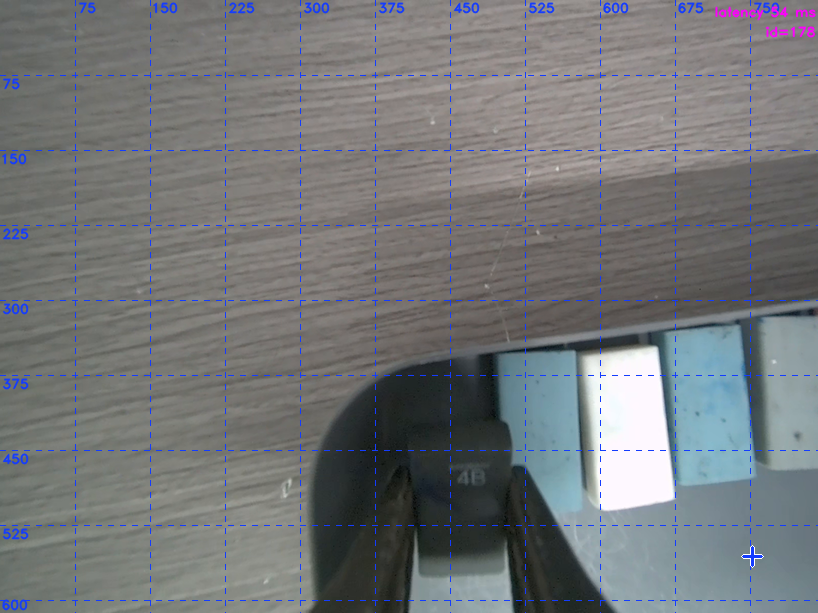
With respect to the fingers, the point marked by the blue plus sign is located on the right.
